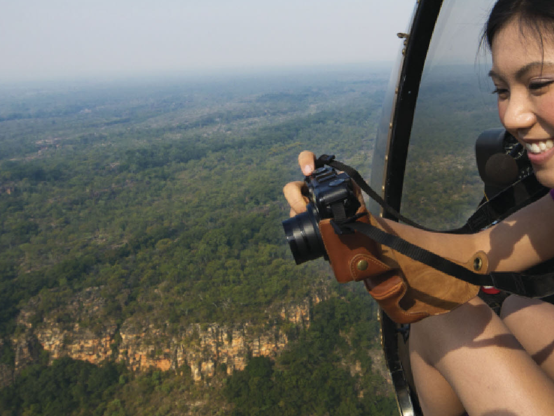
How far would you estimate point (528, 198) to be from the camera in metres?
1.98

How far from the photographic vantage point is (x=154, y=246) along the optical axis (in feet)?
175

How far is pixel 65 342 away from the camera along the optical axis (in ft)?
138

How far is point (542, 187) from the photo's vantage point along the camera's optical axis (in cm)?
198

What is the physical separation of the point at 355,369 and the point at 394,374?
39.9 meters

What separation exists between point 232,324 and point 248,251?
33.1ft

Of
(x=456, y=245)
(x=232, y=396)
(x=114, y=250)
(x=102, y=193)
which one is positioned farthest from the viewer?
(x=102, y=193)

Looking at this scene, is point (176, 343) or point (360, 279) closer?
point (360, 279)

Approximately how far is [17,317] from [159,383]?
1458 cm

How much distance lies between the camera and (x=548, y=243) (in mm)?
1739

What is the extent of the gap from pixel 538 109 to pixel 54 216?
68796mm

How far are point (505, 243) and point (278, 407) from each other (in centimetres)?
3764

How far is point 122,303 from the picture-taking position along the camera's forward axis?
146 ft

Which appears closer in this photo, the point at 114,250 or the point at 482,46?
the point at 482,46

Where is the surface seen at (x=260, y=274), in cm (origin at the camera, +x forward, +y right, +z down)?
(4629, -166, 588)

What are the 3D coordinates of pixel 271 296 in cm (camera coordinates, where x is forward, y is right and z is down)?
(4389, -66, 743)

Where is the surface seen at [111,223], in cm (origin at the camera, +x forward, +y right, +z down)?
(6123, -2032, 190)

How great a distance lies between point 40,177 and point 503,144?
265 feet

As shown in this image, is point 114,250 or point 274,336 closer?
point 274,336

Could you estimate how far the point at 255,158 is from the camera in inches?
3022

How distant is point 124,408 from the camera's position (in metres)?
37.8

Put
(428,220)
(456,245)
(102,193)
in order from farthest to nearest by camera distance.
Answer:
(102,193), (428,220), (456,245)

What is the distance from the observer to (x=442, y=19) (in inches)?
74.9
